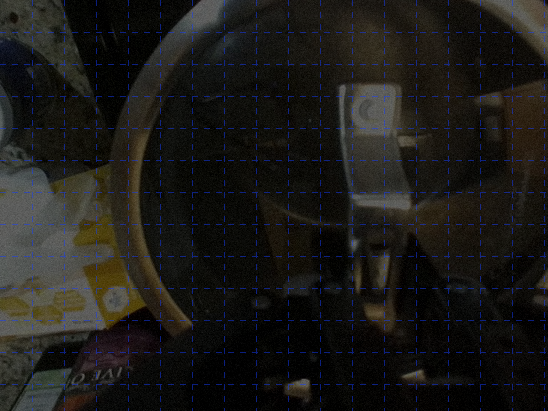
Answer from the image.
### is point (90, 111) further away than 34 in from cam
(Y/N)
N.

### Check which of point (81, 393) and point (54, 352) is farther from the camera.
Point (54, 352).

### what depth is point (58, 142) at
About 15.6 in.

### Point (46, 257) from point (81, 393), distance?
About 4.0 in.

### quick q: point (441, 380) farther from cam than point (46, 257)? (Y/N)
N.

